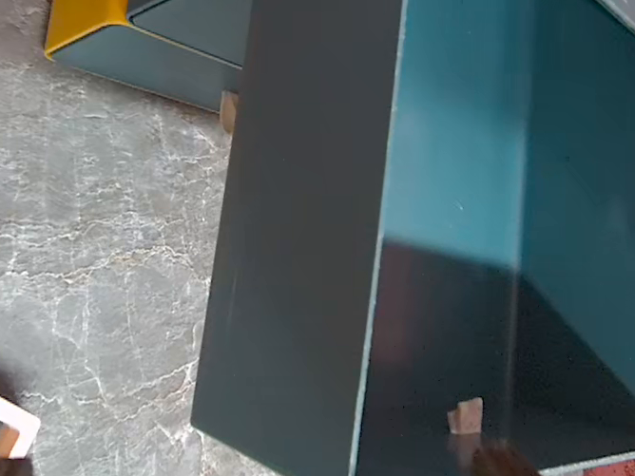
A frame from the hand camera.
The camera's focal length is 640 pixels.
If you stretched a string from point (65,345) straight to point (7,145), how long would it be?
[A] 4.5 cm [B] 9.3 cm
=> B
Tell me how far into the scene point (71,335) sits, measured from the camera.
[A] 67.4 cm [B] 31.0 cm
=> B
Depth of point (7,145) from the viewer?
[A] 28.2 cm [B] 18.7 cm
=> A
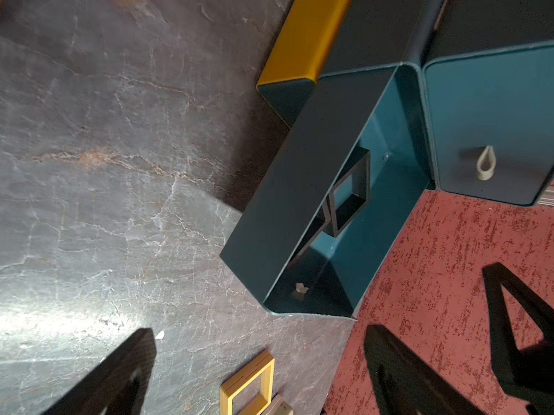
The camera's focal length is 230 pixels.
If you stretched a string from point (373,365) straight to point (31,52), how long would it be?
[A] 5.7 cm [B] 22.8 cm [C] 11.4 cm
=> B
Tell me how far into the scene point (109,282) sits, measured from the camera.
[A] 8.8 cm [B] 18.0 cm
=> B
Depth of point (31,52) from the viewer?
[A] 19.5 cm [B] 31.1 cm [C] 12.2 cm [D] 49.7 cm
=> C
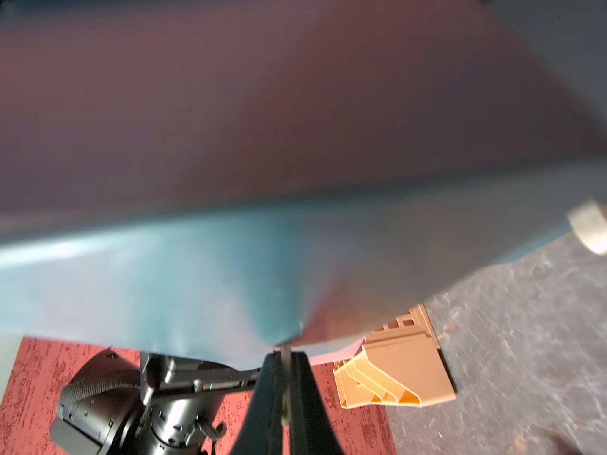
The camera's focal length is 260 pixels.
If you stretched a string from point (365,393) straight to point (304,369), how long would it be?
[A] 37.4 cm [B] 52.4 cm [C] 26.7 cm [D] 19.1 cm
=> B
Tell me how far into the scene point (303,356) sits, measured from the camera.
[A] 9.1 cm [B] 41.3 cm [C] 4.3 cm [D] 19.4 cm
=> A
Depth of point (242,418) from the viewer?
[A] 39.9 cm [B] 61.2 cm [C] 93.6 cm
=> B
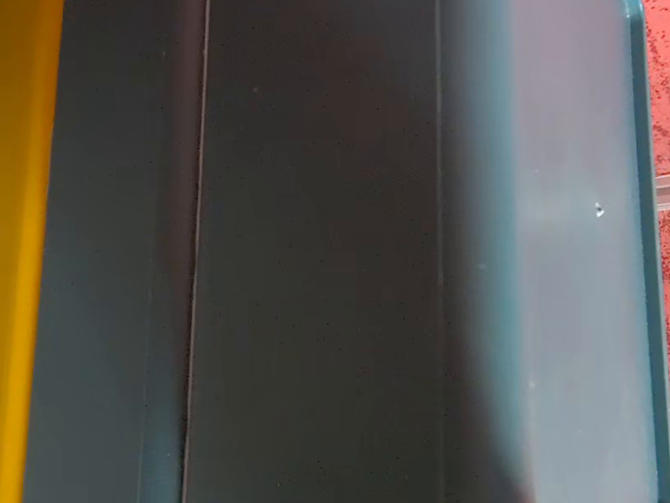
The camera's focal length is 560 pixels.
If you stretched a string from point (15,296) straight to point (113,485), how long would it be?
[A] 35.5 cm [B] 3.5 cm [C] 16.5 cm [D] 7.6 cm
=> D
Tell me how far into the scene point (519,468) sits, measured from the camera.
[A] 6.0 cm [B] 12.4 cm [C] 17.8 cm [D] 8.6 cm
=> D
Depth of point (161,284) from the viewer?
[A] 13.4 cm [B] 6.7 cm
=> A
